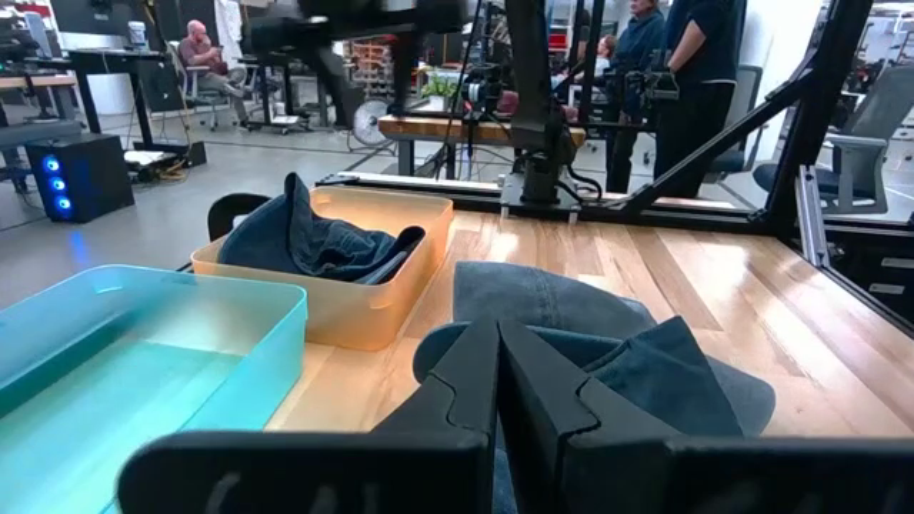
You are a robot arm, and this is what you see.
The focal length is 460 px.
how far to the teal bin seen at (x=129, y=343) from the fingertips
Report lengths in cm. 40.8 cm
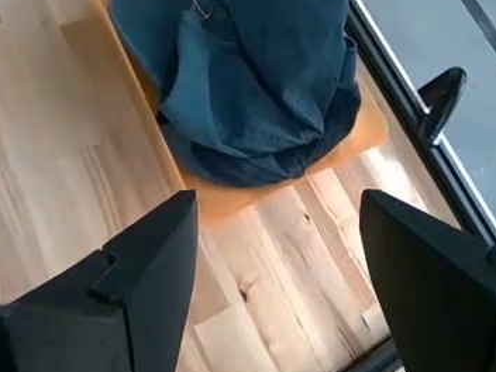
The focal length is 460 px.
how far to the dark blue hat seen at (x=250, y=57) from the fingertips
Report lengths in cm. 30.1 cm
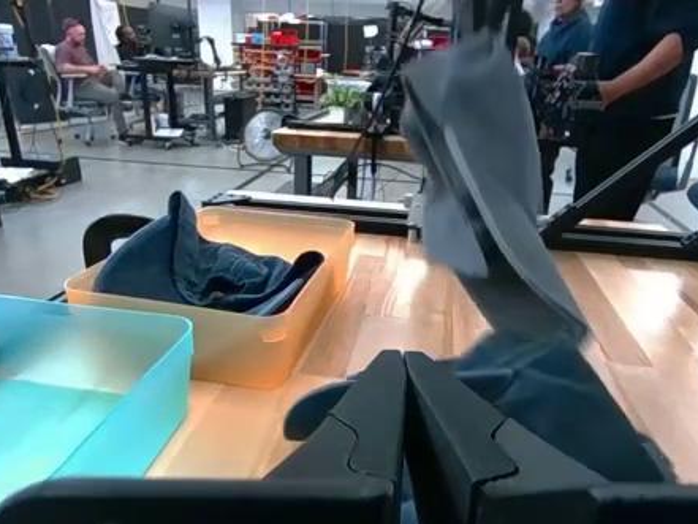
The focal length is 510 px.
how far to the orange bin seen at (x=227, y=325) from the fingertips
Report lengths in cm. 28.7 cm
